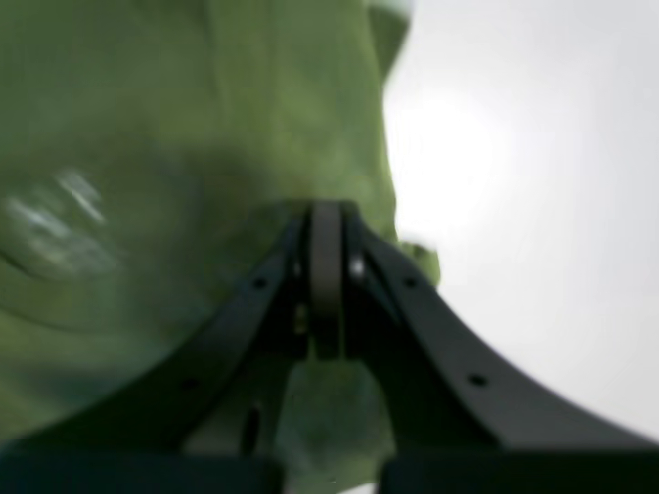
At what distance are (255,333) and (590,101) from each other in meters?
0.172

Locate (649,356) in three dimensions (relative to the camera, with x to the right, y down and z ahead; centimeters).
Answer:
(15.8, 5.4, 18.1)

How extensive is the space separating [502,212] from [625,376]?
0.107 metres

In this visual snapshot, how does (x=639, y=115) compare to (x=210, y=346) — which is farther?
(x=639, y=115)

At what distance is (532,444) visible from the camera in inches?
1.82

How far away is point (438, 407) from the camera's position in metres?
0.061

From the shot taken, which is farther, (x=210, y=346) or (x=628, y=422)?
(x=628, y=422)

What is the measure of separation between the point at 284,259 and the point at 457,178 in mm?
105

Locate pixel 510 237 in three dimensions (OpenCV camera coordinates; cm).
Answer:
(8.3, -0.5, 17.1)

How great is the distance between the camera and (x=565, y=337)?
180 millimetres

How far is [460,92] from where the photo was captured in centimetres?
15.9

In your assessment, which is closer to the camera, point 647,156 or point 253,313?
point 253,313

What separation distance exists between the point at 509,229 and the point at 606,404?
10.7cm

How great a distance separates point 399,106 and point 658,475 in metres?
0.152

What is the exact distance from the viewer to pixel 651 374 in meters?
0.183

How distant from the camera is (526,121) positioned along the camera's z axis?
0.527 ft

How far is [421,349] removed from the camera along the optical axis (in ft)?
0.215

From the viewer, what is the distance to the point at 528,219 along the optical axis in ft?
0.555

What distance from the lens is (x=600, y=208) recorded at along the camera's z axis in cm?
16.7

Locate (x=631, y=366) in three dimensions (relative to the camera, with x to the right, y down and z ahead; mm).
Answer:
(150, 59, 182)

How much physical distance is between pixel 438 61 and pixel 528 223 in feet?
0.268
